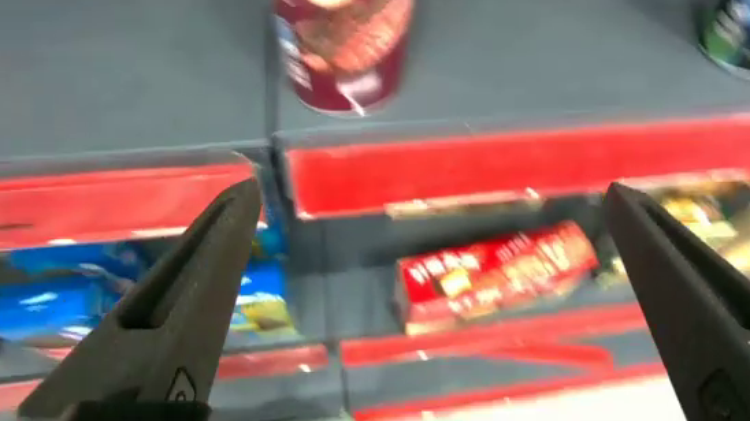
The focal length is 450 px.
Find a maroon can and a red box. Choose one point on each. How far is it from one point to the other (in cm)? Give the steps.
Maroon can: at (342, 2), depth ≈ 18.5 cm
Red box: at (479, 278), depth ≈ 53.6 cm
Gap across the image ≈ 20.5 cm
Depth gap = 53.6 - 18.5 = 35.1 cm
Total distance = √(gap across the image² + depth gap²) = √(20.5² + 35.1²) = 40.6 cm
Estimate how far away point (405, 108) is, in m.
0.25
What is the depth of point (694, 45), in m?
0.29
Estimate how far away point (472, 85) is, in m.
0.26
